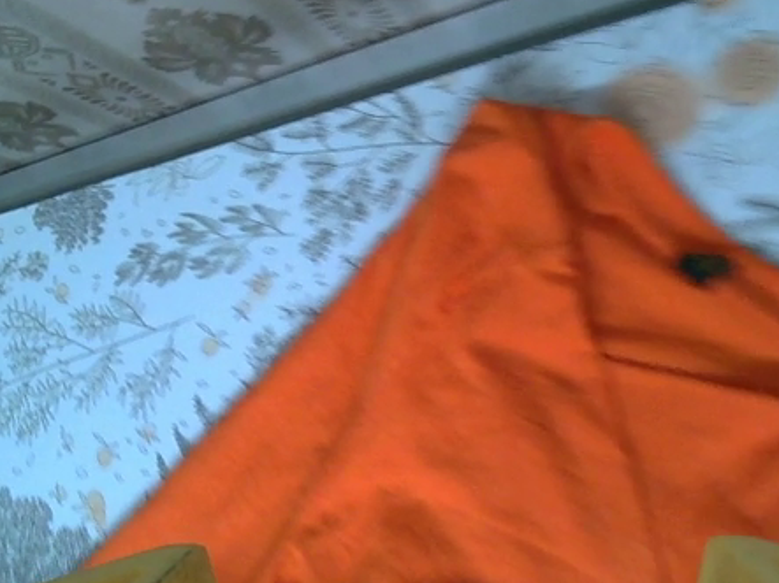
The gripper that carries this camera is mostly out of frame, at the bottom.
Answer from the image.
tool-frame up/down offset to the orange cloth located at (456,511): down: 5 inches
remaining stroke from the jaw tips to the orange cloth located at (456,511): 6 inches
